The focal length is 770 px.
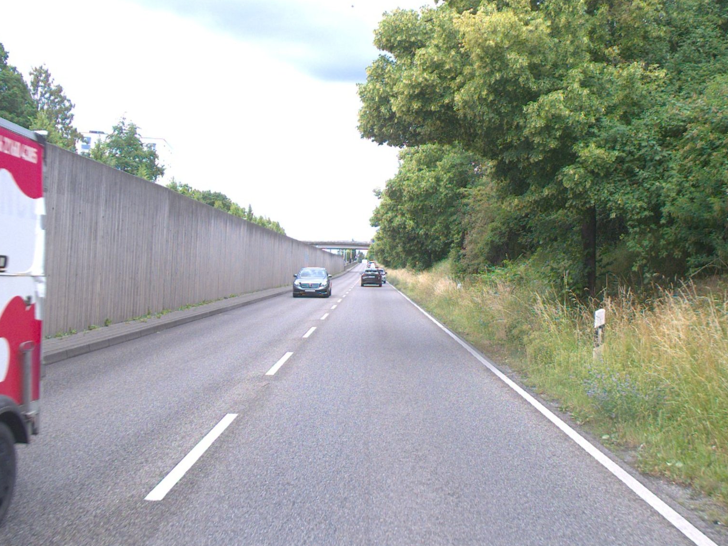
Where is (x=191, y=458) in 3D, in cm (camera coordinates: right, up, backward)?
(-138, -142, -628)

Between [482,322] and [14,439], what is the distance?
53.8 feet

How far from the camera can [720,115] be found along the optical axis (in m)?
11.3

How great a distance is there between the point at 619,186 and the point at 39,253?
374 inches

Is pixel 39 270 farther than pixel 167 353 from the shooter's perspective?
No

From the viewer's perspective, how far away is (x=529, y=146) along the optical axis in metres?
13.5

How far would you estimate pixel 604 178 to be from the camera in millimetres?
12502

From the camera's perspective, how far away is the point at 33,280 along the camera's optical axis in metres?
5.44

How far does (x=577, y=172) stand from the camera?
12381 mm

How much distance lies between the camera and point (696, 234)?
11.3 metres

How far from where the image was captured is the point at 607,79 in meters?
13.1

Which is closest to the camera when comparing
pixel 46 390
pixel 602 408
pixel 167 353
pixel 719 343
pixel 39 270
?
pixel 46 390

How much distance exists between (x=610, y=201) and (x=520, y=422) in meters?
5.80

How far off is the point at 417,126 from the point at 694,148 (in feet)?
16.6

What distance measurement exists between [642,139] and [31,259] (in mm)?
9808

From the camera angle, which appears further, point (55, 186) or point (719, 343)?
point (719, 343)

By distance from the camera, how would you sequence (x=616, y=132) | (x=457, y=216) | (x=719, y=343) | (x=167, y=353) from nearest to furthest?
(x=719, y=343) → (x=616, y=132) → (x=167, y=353) → (x=457, y=216)

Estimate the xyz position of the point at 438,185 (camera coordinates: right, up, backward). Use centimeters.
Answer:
(332, 371, -3439)

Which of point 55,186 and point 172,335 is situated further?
point 172,335

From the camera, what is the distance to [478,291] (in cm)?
2360

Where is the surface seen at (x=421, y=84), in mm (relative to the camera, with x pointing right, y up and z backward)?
(1048, 3277, -14036)

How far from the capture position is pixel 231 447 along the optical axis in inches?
261

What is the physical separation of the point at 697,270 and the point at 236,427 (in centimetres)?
814
